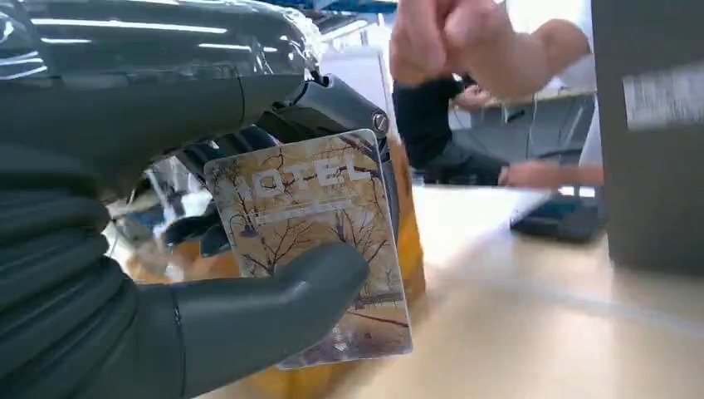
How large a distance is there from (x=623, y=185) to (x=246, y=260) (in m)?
0.250

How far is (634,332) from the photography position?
22.3 cm

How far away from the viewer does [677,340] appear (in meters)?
0.212

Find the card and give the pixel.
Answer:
[320,241]

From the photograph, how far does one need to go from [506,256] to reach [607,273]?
0.084 meters

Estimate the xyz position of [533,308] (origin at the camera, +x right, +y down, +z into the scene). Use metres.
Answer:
(0.132, 0.081, 0.265)

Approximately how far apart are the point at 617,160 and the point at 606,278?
4.09 inches

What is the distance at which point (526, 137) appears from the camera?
2.463m

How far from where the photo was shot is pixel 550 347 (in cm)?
22.5

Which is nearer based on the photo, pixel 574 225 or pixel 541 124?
pixel 574 225

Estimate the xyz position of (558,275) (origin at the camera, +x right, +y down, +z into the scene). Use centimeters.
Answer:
(17.1, 6.3, 30.0)

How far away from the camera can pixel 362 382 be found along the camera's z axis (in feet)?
0.744

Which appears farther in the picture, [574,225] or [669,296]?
[574,225]

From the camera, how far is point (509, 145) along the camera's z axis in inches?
99.43

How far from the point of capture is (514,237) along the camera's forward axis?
384 millimetres

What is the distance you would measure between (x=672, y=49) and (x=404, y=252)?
0.202 meters

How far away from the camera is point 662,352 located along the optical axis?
206 mm

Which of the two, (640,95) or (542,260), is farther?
(542,260)
